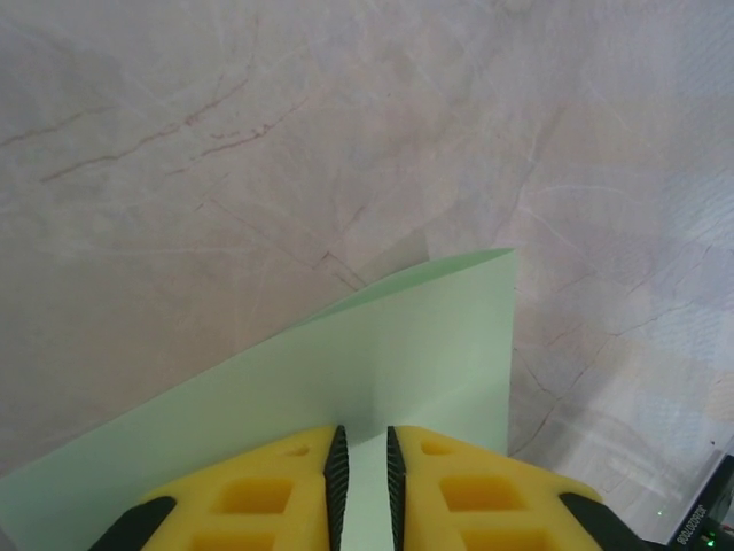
Which is closest to the camera between the sheet located at <380, 356> and the marbled counter located at <229, 138>? Answer: The marbled counter is closest.
Does point <661, 74> appear closer to the camera than point <326, 281> in this picture? Answer: No
Which is nearest the camera out of point <723, 381> and point <90, 496>? Answer: Point <90, 496>, by the look of it.
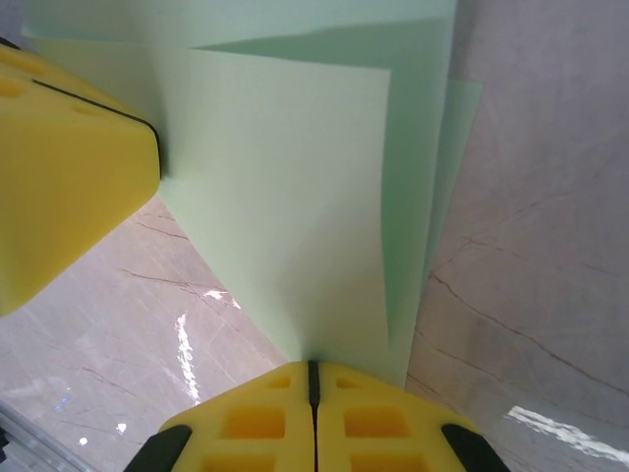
Which is closest to the camera between point <81, 272> and the sheet located at <295, 197>? Answer: The sheet located at <295, 197> is closest.
Does point <241, 278> appear closer to the camera than point <505, 245> in this picture? Answer: No
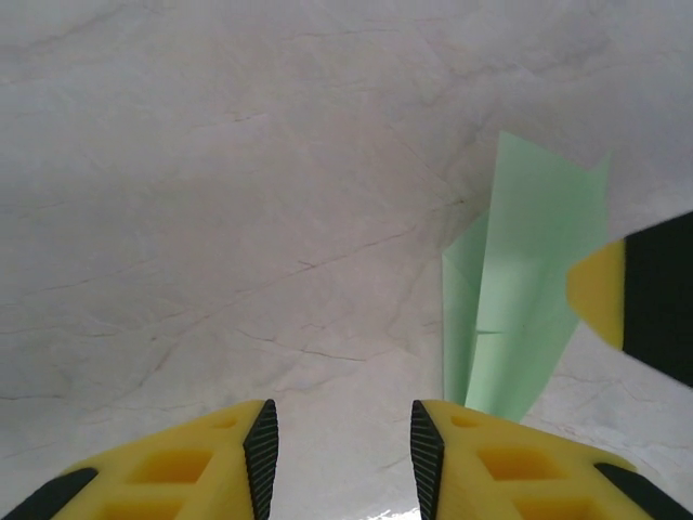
Which is closest to the camera between the plane located at <520, 304> and point <240, 363>? Answer: Point <240, 363> is closest.
Does point <279, 346> appear closer to the camera than point <369, 197> in this picture? Answer: Yes
